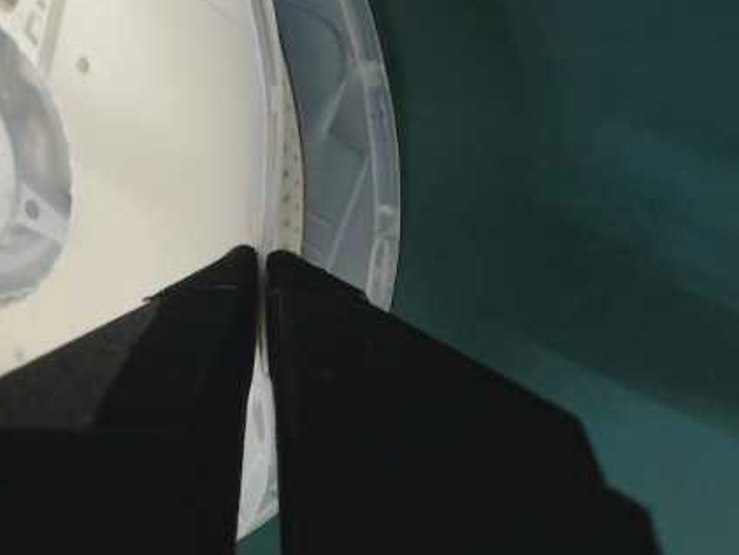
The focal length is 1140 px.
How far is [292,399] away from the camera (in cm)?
9.4

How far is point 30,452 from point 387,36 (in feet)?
0.321

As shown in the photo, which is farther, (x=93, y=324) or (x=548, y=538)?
(x=93, y=324)

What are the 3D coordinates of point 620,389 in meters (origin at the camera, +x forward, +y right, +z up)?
(0.163, 0.035, -0.016)

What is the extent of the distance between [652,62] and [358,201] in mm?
44

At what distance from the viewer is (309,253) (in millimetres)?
168

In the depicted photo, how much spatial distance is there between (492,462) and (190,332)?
45mm

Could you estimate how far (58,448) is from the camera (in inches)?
3.35

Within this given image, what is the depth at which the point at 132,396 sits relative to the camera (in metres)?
0.097

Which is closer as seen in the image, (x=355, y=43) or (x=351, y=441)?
(x=351, y=441)

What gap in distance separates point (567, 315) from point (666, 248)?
1.7 cm

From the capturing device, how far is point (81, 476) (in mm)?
81

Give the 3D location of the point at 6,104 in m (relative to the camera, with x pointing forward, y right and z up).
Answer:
(0.199, -0.065, 0.031)

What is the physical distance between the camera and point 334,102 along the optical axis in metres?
0.159

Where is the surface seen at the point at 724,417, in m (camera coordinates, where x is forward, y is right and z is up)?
(0.157, 0.047, -0.019)

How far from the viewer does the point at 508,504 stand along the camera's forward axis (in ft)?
0.255

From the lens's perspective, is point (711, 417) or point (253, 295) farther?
point (711, 417)

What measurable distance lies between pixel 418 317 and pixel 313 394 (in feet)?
0.268

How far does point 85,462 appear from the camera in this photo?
0.083 m

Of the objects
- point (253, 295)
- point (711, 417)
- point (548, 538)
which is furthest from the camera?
point (711, 417)

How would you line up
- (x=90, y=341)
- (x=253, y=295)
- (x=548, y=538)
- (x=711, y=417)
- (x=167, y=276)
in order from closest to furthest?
(x=548, y=538)
(x=90, y=341)
(x=253, y=295)
(x=711, y=417)
(x=167, y=276)

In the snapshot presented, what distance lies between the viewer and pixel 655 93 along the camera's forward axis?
0.149m

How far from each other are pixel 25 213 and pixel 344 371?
0.394 ft
